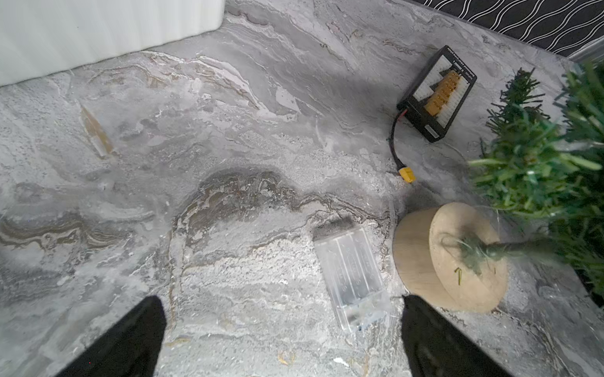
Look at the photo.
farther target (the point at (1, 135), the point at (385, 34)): the point at (385, 34)
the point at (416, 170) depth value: 33.8 cm
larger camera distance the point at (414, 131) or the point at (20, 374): the point at (414, 131)
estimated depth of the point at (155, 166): 22.5 cm
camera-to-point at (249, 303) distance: 23.0 cm
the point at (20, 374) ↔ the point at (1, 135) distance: 16.3 cm
